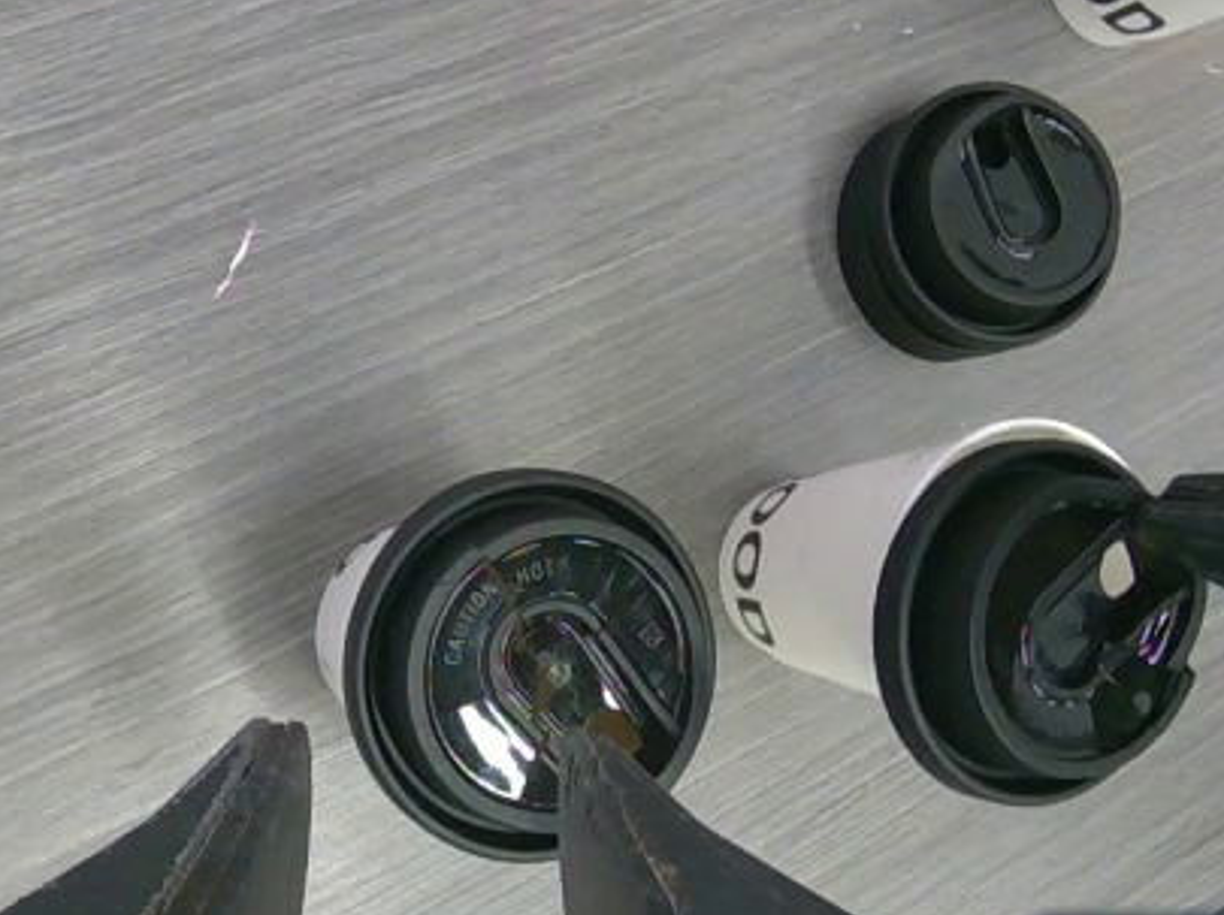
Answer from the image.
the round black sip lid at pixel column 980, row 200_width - 0.091 m
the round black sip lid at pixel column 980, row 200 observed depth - 0.381 m
